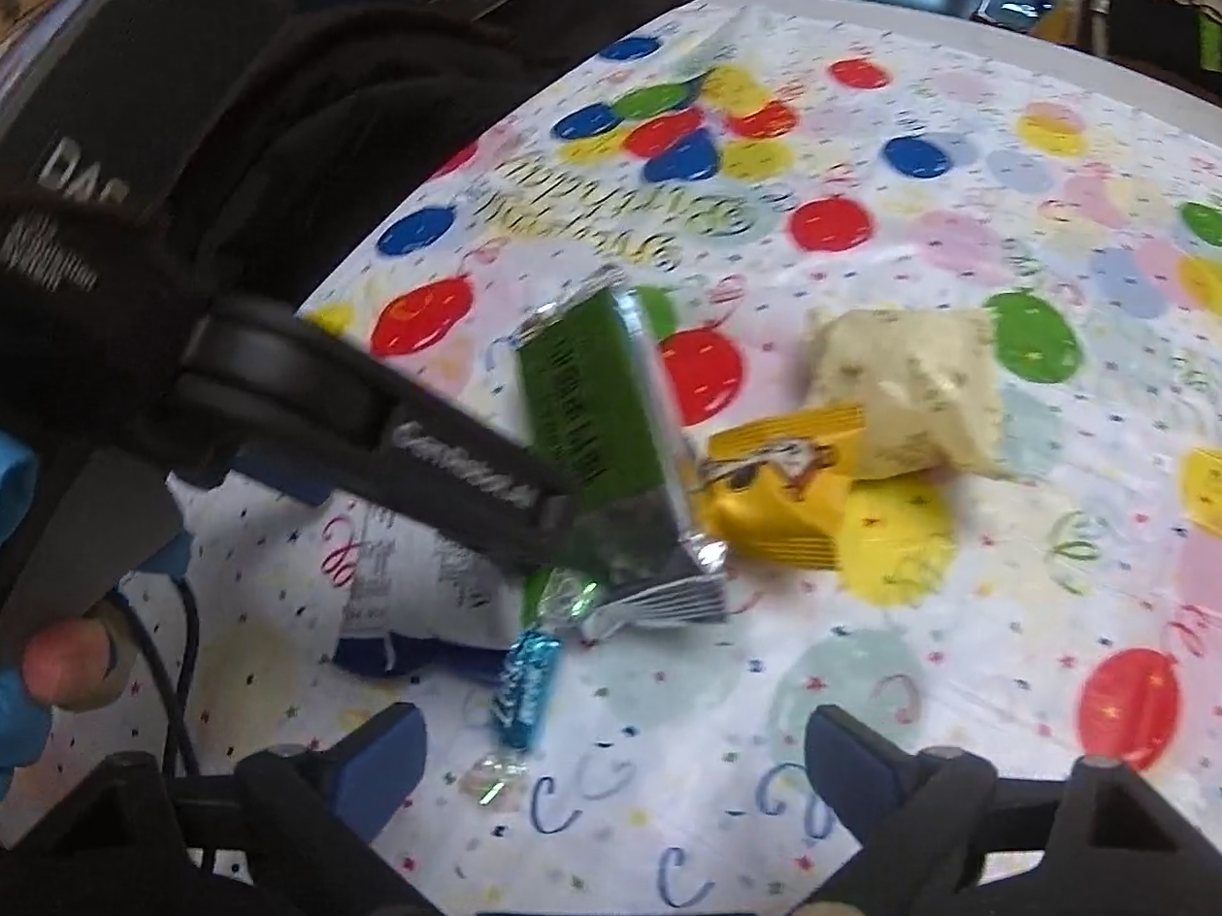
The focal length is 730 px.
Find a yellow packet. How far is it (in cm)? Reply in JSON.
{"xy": [771, 478], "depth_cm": 19.7}
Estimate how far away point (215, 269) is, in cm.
36.0
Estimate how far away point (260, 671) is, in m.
0.229
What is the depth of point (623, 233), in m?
0.312
